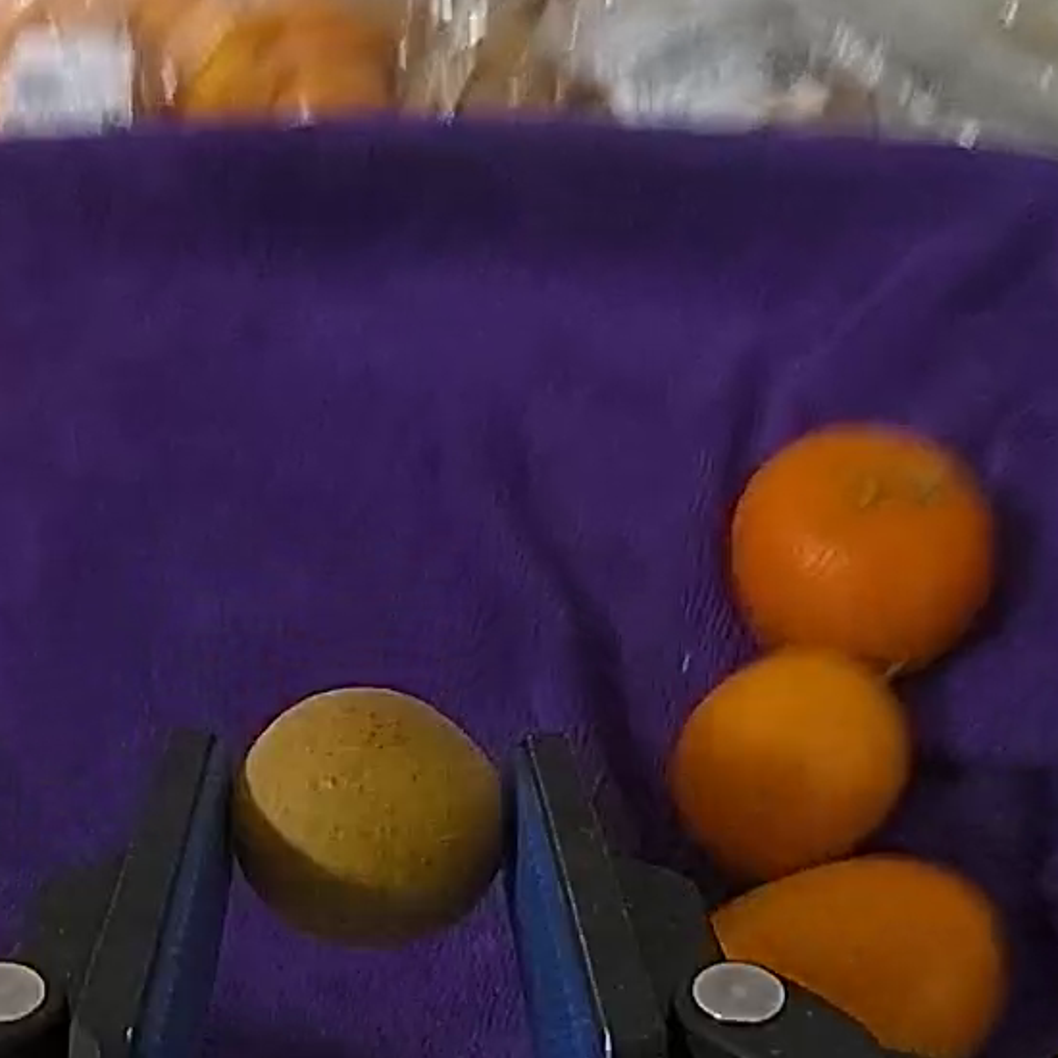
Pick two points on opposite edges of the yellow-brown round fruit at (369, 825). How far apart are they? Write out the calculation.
Actual span ≈ 2.5 cm
Edge pixels: (369, 689), (369, 949)
Apparent span = 949 - 689 = 260 px
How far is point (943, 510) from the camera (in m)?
0.16
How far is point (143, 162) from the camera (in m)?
0.28
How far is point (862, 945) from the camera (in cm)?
12.5
